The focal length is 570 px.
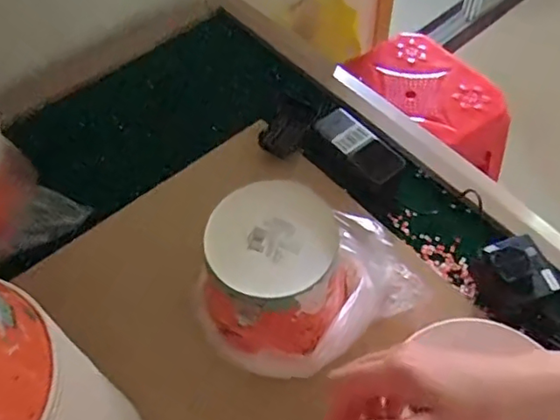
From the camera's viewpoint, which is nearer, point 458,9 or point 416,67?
point 416,67

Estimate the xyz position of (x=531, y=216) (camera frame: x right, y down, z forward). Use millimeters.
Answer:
(319, 8, 718)

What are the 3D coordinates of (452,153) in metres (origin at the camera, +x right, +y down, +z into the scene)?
(0.237, -0.077, 0.776)

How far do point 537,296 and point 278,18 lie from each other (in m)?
0.84

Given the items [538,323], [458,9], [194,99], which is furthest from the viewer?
[458,9]

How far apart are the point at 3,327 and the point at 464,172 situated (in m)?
0.59

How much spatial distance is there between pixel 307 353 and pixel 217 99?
0.41 m

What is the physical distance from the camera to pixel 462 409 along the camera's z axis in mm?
310

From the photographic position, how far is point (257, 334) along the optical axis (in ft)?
1.92

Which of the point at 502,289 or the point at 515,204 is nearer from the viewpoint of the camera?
the point at 502,289

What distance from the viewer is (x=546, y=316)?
0.62 metres

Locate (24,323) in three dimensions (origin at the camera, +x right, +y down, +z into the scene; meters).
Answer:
(-0.160, 0.071, 0.360)

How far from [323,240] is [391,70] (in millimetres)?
644

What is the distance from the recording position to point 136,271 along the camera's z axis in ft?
2.43

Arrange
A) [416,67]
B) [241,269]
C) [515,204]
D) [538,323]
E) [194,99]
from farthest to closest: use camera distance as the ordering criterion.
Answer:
1. [416,67]
2. [194,99]
3. [515,204]
4. [538,323]
5. [241,269]

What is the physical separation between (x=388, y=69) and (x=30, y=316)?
0.88 metres

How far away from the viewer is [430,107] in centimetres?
106.8

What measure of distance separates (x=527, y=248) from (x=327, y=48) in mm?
765

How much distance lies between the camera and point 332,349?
58.9 centimetres

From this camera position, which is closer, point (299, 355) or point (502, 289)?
point (299, 355)

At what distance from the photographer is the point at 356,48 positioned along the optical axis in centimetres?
128.4

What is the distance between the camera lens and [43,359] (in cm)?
36.7

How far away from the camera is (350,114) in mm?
780
